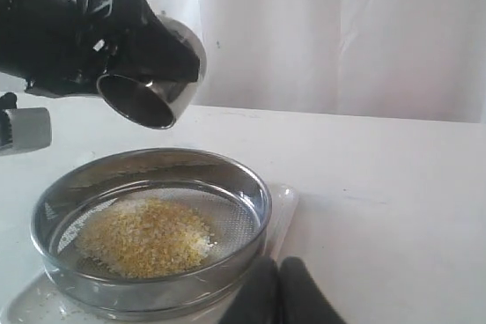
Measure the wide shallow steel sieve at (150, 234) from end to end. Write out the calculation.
Actual span ≈ 18.6 cm
Endpoints: (32, 234), (265, 234)
Apparent span = 265 − 32 = 233 px
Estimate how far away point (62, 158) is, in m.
0.576
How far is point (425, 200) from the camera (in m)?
0.486
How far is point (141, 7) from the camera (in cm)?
28.2
